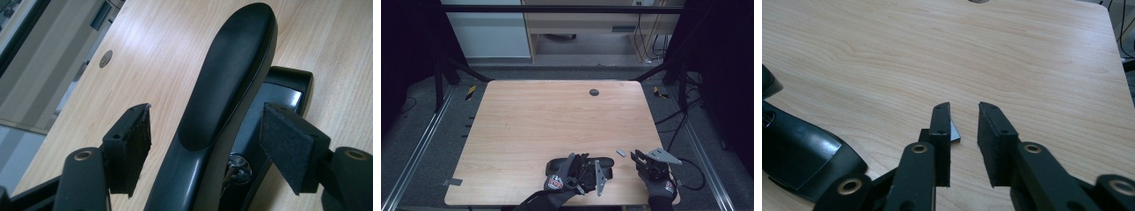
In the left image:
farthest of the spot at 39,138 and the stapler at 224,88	spot at 39,138
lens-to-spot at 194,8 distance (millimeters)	325
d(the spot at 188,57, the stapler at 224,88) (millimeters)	191
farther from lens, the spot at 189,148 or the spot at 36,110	spot at 36,110
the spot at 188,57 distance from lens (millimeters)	284
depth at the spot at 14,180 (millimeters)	1200
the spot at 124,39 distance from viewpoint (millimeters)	435
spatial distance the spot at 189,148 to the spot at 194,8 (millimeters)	287
